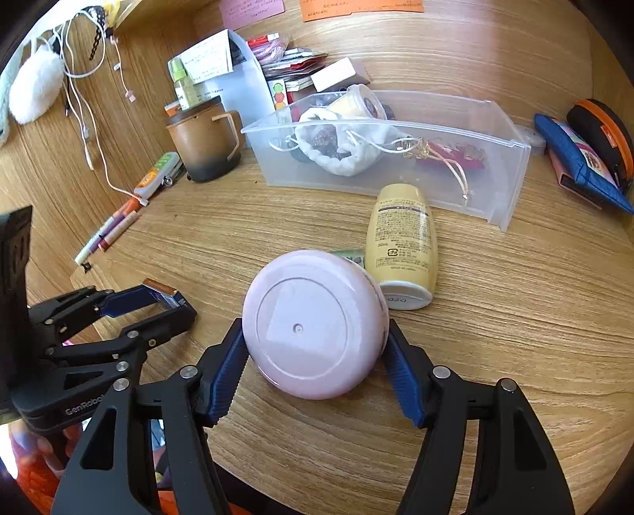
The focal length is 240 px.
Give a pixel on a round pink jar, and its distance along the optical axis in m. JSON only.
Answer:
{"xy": [313, 323], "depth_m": 0.088}

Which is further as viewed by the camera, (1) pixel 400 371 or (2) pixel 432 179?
(2) pixel 432 179

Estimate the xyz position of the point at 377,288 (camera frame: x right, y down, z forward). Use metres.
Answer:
(0.026, 0.010, 0.097)

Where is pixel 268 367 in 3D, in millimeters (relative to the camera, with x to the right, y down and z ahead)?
(-18, 42, 92)

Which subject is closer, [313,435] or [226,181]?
[313,435]

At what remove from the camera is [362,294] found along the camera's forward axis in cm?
8.4

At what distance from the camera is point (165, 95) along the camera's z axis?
33.9 cm

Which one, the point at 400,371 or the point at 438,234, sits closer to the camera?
the point at 400,371

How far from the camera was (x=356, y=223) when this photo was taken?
196 millimetres

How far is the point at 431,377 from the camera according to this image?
0.07 metres

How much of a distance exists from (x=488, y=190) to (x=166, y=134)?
52.8cm

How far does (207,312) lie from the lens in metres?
0.16

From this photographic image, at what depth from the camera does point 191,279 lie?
191mm

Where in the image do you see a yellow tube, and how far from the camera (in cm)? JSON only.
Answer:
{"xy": [402, 246], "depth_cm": 13.4}

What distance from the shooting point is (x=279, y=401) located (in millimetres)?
113

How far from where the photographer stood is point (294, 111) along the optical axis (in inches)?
10.79

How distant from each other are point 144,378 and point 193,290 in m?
0.08

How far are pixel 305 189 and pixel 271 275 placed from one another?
0.565 feet

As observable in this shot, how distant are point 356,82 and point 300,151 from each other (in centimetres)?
22.5
